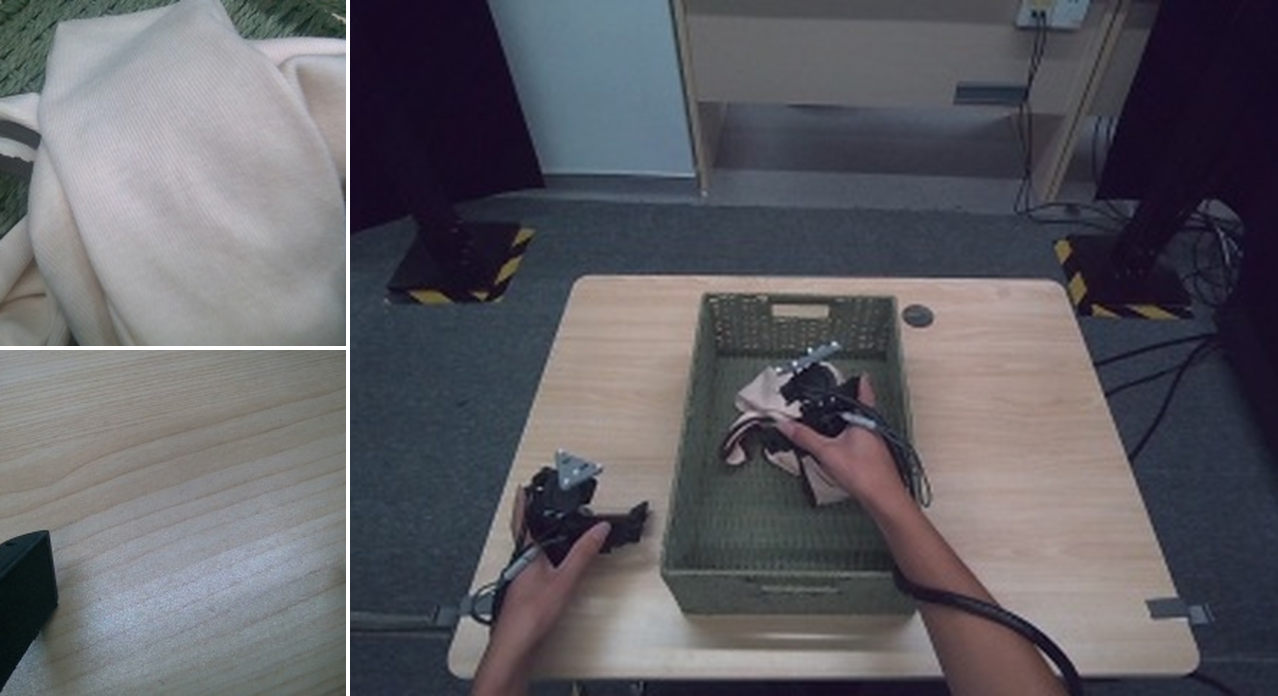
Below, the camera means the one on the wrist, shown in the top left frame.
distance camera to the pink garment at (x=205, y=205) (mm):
70
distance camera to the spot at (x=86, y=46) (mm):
115
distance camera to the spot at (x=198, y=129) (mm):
74
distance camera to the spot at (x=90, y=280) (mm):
71
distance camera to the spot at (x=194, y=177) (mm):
71
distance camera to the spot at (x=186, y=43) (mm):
88
